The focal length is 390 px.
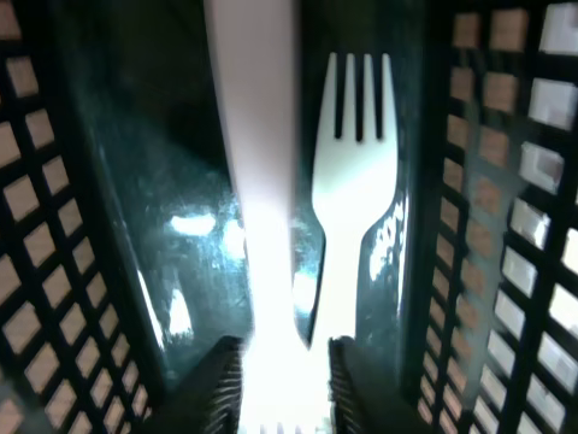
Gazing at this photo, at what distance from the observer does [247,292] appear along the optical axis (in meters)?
0.141

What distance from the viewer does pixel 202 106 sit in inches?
4.40

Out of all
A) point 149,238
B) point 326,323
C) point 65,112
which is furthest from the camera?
point 326,323

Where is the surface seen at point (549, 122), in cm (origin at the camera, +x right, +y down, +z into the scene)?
(5.0, -1.8, 7.6)

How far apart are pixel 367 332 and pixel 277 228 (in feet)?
0.195

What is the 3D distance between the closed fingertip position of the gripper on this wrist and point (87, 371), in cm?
5.1

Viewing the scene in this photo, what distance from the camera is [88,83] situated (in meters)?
0.104

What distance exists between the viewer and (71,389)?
0.094 metres

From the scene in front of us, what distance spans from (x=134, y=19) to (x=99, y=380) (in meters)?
0.098

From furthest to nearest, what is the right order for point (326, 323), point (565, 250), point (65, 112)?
point (326, 323), point (65, 112), point (565, 250)

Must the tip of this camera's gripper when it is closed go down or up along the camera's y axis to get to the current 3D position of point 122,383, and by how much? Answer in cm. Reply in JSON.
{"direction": "down", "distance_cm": 1.8}

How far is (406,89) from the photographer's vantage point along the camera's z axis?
115 mm

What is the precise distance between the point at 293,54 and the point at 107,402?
4.41 inches

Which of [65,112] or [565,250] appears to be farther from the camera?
[65,112]

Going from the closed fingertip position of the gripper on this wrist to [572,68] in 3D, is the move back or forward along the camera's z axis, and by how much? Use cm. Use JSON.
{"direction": "back", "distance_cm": 2.5}

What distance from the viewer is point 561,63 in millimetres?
72

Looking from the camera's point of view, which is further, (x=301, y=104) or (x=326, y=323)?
(x=326, y=323)

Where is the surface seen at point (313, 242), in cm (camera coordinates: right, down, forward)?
(0.8, 0.9, 13.6)

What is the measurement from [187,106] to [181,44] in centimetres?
1.7

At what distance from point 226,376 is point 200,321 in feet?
0.225

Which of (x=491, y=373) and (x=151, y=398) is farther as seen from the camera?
(x=151, y=398)

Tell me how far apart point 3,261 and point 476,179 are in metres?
0.110

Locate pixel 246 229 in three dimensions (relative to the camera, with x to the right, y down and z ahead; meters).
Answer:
(-0.014, 0.004, 0.130)

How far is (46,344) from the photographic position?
87 mm

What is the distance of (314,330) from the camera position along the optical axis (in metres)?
0.152

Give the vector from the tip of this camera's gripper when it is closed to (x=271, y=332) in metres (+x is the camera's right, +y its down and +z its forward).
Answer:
(-0.003, 0.010, 0.055)

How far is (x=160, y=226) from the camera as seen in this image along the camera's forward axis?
0.406 feet
